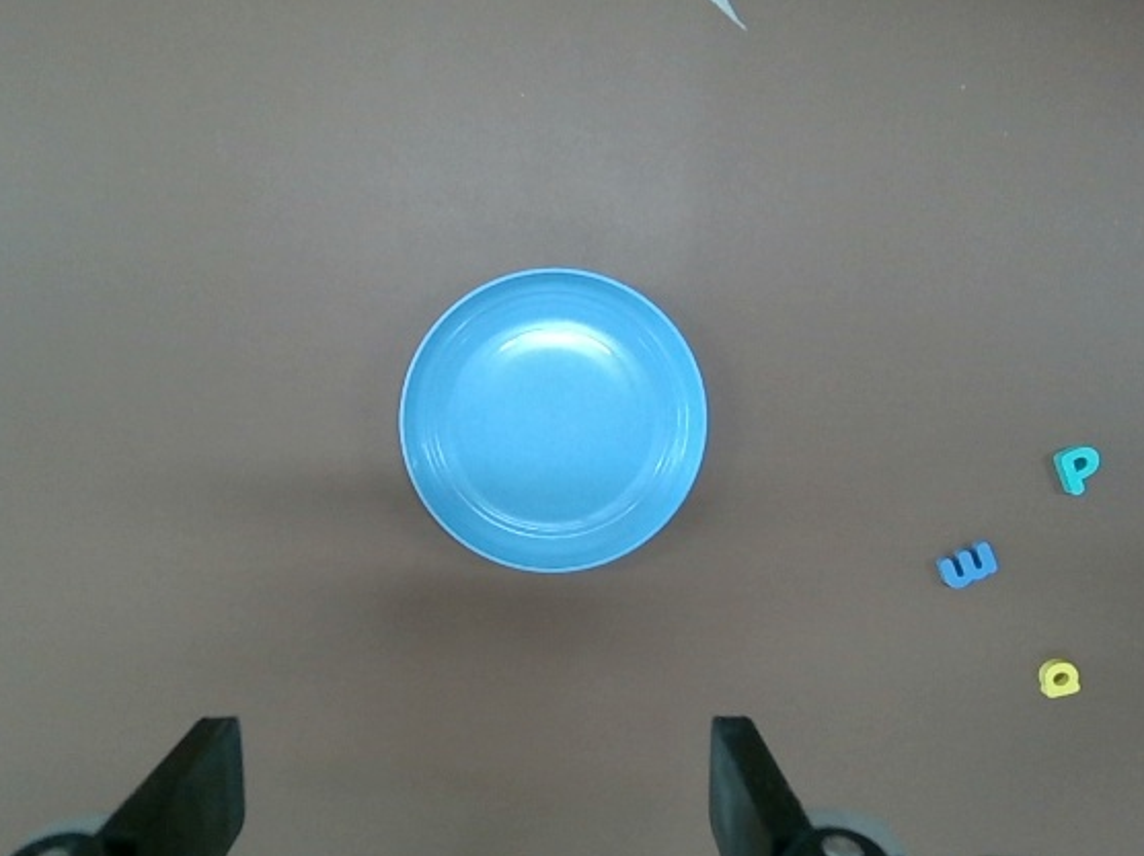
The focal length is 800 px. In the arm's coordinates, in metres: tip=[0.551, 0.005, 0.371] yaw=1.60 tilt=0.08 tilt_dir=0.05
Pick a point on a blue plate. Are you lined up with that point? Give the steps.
Blue plate: at (551, 415)
Going straight down, the gripper lands at: (511, 434)
Error right in the image ≈ 0.026 m
Error up in the image ≈ 0.012 m
Image right, in the arm's axes = (cos(yaw), sin(yaw)) = (cos(1.60), sin(1.60)) = (-0.029, 1.000)
Image up, in the arm's axes = (-sin(yaw), cos(yaw)) = (-1.000, -0.029)
Move = error right * image right + error up * image up = 0.026 * (-0.029, 1.000) + 0.012 * (-1.000, -0.029) = (-0.013, 0.026) m
Goal = tip + move = (0.551, 0.005) + (-0.013, 0.026) = (0.538, 0.031) m
Distance to move = sqrt((-0.013)^2 + 0.026^2) = 0.029 m
Lined up (within 0.02 m)? 0.029 >= 0.02, so no
